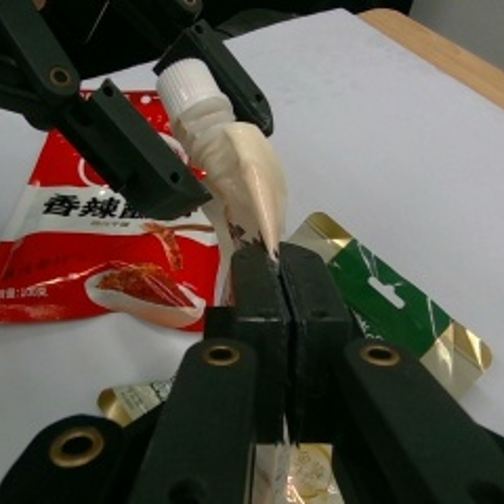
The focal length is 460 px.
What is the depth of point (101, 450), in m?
0.056
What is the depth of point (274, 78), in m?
0.444
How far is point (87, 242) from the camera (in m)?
0.290
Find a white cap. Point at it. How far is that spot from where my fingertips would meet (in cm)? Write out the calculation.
Where the fingertips would meet: pixel (268, 278), depth ≈ 11.2 cm
White cap: pixel (185, 87), depth ≈ 11.4 cm
Forward = object depth - fingertip depth = 11.4 - 11.2 = 0.2 cm
Right of the fingertips ≈ -2.0 cm
Down from the fingertips ≈ -4.8 cm
Distance = √(forward² + right² + down²) = √(0.2² + (-2.0)² + (-4.8)²) = 5.2 cm
